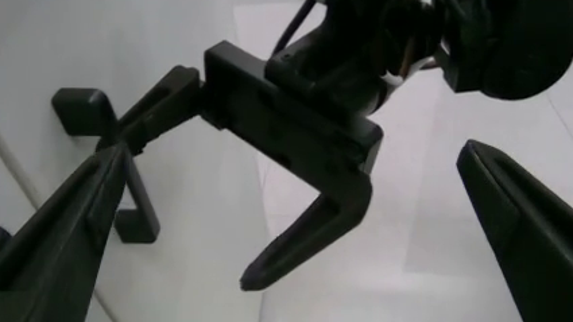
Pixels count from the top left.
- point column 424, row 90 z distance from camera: 1247 millimetres
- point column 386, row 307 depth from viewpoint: 772 millimetres
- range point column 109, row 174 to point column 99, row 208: 12 millimetres
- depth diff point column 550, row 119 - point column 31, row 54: 992 millimetres
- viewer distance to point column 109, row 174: 111 millimetres
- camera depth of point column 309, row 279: 812 millimetres
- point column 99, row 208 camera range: 102 millimetres
